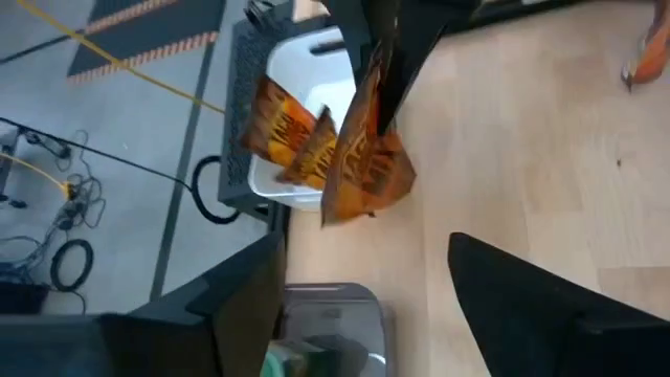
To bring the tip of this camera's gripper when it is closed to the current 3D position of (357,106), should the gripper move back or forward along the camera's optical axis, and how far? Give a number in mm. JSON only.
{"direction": "forward", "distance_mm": 42}

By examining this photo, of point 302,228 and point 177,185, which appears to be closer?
point 302,228

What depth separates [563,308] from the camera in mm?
60

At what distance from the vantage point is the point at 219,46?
194.3 centimetres

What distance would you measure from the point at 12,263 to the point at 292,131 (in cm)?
248.1

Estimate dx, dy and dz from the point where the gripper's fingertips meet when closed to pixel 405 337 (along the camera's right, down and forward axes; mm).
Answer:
(53, 117, 206)

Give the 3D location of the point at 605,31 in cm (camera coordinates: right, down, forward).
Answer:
(27.2, -16.3, 34.1)

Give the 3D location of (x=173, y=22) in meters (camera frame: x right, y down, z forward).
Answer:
(-1.086, -1.119, 2.216)

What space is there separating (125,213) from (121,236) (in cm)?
12.8

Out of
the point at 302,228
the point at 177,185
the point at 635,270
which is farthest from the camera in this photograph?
the point at 177,185

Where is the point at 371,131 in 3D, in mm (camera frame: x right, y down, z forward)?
(17, -31, 174)

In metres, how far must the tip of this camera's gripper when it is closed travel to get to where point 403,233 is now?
0.249

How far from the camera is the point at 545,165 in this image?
12.59 inches

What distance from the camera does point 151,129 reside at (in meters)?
1.936

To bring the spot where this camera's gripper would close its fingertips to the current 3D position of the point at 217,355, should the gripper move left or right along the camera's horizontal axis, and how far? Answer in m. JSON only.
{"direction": "left", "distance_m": 0.031}

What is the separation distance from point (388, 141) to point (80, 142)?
2636mm

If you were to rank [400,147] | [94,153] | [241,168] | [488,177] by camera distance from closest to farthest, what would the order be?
[400,147]
[488,177]
[241,168]
[94,153]

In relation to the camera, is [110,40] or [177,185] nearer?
[177,185]

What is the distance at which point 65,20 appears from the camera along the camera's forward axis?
2.878m

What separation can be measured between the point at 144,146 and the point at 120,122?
346 mm

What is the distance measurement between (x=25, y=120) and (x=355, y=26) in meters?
3.432

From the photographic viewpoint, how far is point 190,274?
149.2 centimetres

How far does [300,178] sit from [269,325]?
0.227 meters

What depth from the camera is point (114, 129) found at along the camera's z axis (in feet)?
6.838

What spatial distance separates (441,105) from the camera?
0.383 m

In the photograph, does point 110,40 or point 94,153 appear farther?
point 110,40

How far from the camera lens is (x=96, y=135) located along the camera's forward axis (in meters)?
2.135
